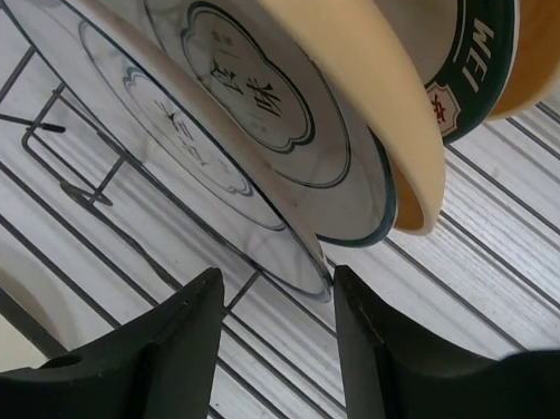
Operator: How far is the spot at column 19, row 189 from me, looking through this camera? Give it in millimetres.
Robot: about 313 millimeters
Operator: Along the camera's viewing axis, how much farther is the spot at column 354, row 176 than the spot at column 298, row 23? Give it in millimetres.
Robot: about 88 millimeters
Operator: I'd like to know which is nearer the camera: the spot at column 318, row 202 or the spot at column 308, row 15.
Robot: the spot at column 308, row 15
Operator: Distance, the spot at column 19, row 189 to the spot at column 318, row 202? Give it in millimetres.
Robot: about 225 millimeters
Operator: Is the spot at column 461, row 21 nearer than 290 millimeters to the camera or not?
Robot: yes
